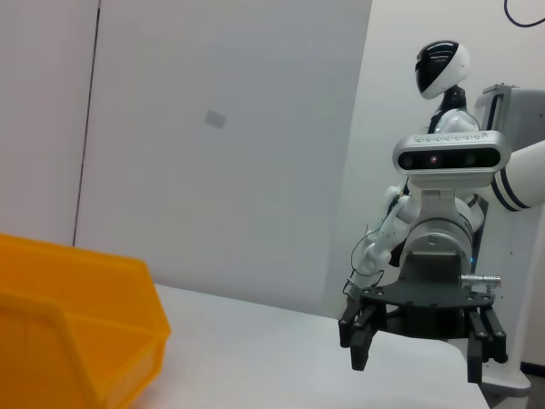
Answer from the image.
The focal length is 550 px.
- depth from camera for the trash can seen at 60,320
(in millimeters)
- The camera is 364 millimeters from the trash can seen at 60,320.
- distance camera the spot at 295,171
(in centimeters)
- I'd say 81.6 centimeters.
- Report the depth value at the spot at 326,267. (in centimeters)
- It's 83.3 centimeters away.
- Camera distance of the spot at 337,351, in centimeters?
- Approximately 67.3 centimeters.
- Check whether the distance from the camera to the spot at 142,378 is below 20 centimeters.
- No
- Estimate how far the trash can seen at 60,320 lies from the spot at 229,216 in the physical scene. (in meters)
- 0.477 meters
